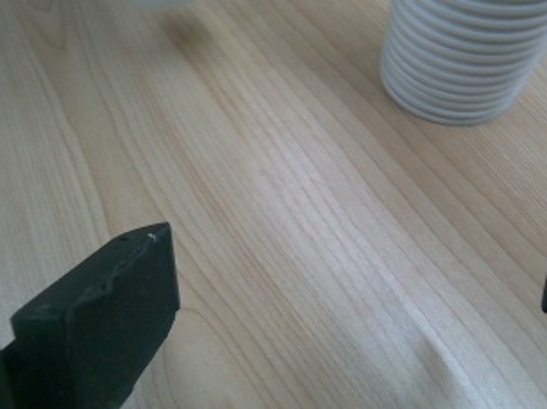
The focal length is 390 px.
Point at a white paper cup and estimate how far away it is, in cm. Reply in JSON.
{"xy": [463, 45], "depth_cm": 15.2}
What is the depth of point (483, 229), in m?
0.161
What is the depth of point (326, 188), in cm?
17.0
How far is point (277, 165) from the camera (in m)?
0.175
